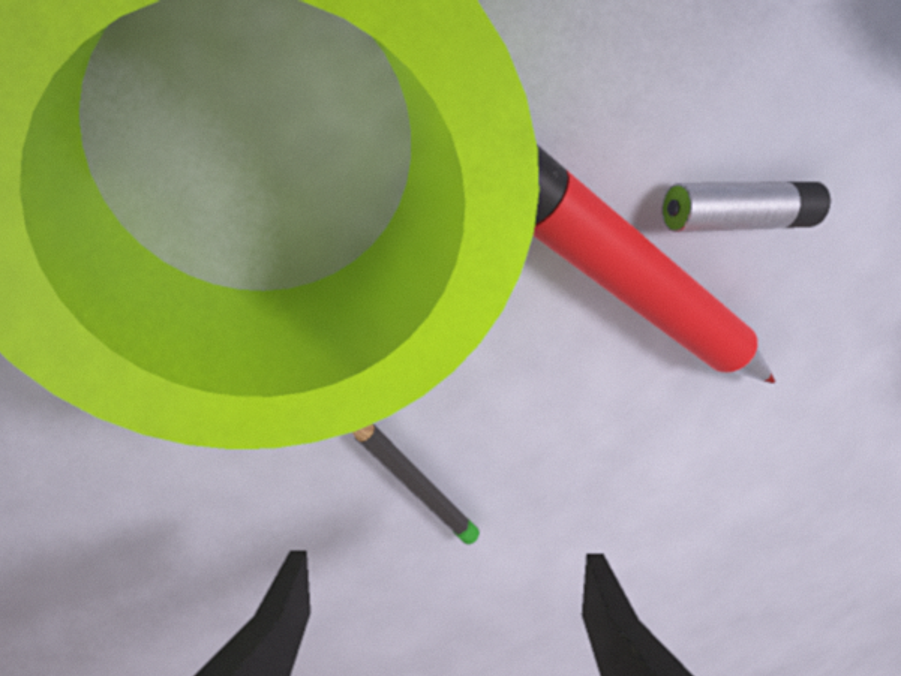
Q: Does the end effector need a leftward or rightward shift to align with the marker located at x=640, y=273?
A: right
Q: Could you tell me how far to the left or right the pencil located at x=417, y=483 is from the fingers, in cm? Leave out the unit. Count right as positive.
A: -1.0
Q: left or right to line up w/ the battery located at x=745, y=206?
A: right
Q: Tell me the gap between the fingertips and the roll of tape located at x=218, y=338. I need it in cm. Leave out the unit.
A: 9.1
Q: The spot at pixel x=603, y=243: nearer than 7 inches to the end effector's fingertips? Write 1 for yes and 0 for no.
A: 1
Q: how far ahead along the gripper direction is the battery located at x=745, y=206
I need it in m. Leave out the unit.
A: 0.037
